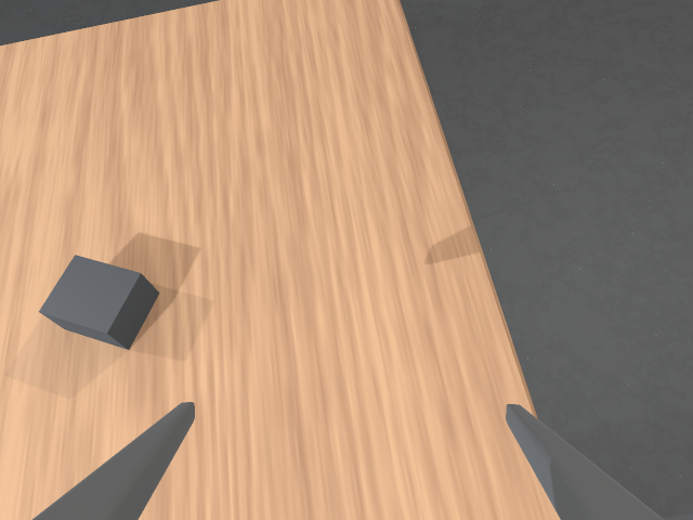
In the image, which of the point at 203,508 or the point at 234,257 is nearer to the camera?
the point at 203,508

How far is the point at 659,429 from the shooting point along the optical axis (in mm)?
1014

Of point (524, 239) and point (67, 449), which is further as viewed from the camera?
point (524, 239)

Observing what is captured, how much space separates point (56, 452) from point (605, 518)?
22.6 centimetres

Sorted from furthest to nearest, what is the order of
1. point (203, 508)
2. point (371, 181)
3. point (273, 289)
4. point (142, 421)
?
point (371, 181) → point (273, 289) → point (142, 421) → point (203, 508)

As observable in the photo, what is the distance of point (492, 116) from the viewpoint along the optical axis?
142.7 cm

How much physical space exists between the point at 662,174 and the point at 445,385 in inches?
50.37

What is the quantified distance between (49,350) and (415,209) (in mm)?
192

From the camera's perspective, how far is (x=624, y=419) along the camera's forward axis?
1.030 metres

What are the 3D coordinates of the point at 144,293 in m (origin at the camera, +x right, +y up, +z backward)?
(-0.096, -0.016, -0.262)

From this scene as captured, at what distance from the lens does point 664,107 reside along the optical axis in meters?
1.376

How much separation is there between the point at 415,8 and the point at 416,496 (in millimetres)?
1699

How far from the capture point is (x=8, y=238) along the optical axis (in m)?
0.302

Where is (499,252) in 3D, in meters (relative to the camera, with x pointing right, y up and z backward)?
(0.343, 0.016, -1.231)

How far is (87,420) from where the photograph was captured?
0.246m

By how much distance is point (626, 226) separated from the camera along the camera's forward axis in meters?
1.226

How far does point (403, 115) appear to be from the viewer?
31.3cm

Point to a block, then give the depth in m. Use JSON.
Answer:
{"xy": [101, 301], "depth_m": 0.251}
